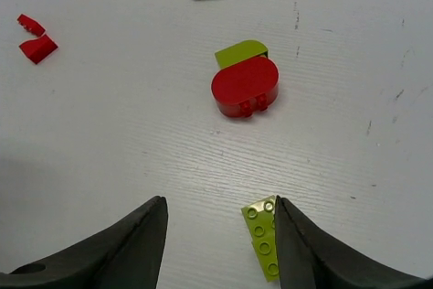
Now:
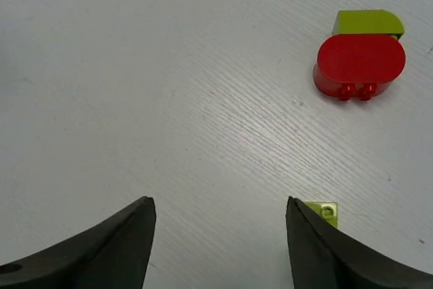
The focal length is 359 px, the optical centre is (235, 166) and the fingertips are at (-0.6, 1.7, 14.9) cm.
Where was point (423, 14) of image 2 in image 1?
[280, 31]
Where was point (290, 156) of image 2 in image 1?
[225, 176]
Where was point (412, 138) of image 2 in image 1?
[312, 123]
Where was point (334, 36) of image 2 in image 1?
[218, 72]
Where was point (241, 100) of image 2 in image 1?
[170, 148]
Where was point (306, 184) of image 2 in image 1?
[247, 192]
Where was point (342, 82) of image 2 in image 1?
[238, 103]
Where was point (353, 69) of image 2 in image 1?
[243, 90]
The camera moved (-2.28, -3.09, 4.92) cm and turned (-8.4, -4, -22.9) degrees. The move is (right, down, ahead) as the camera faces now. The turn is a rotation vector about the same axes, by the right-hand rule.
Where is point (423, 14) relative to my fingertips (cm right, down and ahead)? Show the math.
Match in image 1: (280, 31)
Lens distortion: small
Without the rotation = (280, 31) rotated by (8.4, 4, 22.9) degrees = (373, 2)
Disparity in x = 373 − 423 = -50 px
Pixels from centre = 373 − 235 = 138 px
Depth = (focal length × move right − pixels from centre × move ahead) ÷ disparity = (359 × (-2.28) − 138 × 4.92) ÷ (-50) = (-818.52 − 678.96) ÷ (-50) = -1497.48 ÷ (-50) = 29.9 cm
Right of the camera ≈ 15.9 cm
Down from the camera ≈ -12.9 cm
Offset = (right, down, depth) − fingertips = (15.9, -12.9, 29.9) − (-0.6, 1.7, 14.9) = (16.5, -14.6, 15.0) cm
Between the fingers? no
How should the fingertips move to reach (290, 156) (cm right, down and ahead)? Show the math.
Match in image 1: (225, 176)
Lens distortion: small
Without the rotation = (225, 176) rotated by (8.4, 4, 22.9) degrees = (257, 125)
Disparity in x = 257 − 290 = -33 px
Pixels from centre = 257 − 235 = 22 px
Depth = (focal length × move right − pixels from centre × move ahead) ÷ disparity = (359 × (-2.28) − 22 × 4.92) ÷ (-33) = (-818.52 − 108.24) ÷ (-33) = -926.76 ÷ (-33) = 28.1 cm
Right of the camera = (x − centre x) × depth ÷ focal length = (290 − 235) × 28.1 ÷ 359 = 4.3 cm
Down from the camera = (y − centre y) × depth ÷ focal length = (156 − 166) × 28.1 ÷ 359 = -0.8 cm
Offset = (right, down, depth) − fingertips = (4.3, -0.8, 28.1) − (-0.6, 1.7, 14.9) = (4.9, -2.5, 13.2) cm
Between the fingers? no
